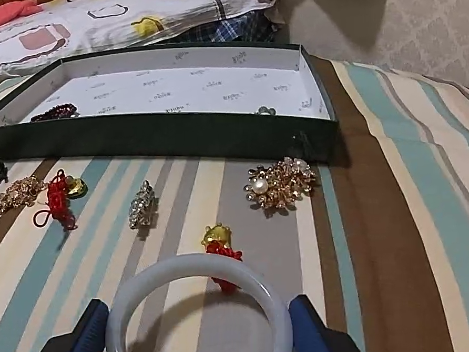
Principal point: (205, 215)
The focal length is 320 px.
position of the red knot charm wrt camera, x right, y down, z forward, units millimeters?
[-88, -15, 191]

